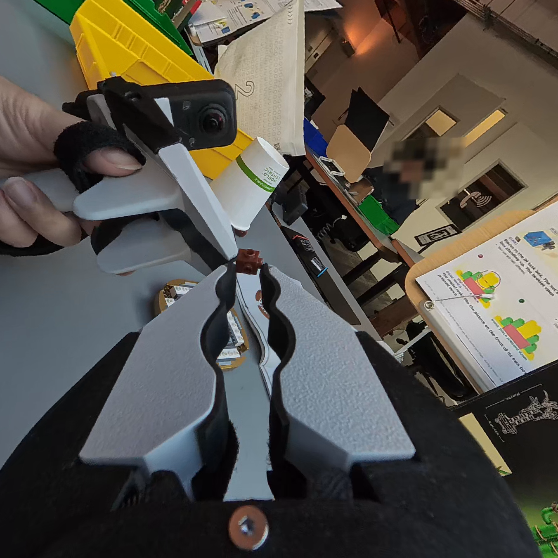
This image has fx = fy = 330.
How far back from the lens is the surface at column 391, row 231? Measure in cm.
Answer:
236.2 centimetres
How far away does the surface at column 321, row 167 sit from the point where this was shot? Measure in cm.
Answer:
217.3 centimetres
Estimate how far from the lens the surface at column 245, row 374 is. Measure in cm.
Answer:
33.2 centimetres
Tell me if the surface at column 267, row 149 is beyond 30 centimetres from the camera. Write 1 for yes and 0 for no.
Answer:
1
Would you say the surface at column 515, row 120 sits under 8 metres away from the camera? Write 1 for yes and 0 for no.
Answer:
1
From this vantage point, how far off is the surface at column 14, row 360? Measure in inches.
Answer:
7.3 inches
